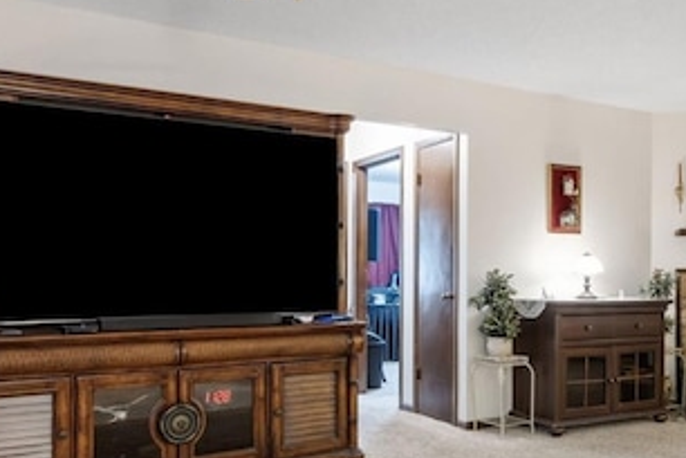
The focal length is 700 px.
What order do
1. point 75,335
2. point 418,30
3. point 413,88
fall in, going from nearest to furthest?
point 75,335 < point 418,30 < point 413,88

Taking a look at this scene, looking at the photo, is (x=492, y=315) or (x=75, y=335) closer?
(x=75, y=335)

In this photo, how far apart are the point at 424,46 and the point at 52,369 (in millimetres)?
2690

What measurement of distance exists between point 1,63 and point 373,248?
6.68 meters

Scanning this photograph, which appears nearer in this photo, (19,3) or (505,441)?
(19,3)

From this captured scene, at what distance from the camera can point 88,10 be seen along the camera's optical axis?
12.6 ft

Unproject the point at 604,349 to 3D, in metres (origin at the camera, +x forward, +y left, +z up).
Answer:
(4.95, -1.91, -0.88)

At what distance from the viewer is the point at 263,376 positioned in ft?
12.3

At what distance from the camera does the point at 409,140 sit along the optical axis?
5730mm

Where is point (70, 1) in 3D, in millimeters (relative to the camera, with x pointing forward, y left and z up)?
(3725, 1344, 1128)

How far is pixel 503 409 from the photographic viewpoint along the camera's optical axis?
4.79 metres

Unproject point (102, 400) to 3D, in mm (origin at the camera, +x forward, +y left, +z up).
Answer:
(3411, 1128, -821)

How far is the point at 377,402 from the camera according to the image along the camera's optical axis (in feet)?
19.6

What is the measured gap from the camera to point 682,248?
18.9 feet

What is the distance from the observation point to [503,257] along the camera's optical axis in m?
5.18

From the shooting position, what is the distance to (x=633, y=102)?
218 inches

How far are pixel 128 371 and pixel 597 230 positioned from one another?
3.83 metres

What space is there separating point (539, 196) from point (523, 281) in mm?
673

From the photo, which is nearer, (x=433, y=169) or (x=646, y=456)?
(x=646, y=456)

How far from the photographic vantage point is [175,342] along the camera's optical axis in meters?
3.53

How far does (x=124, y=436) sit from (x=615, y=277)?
4022mm

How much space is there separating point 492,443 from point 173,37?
317 cm

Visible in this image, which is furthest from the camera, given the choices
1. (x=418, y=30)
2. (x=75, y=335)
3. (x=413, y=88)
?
(x=413, y=88)
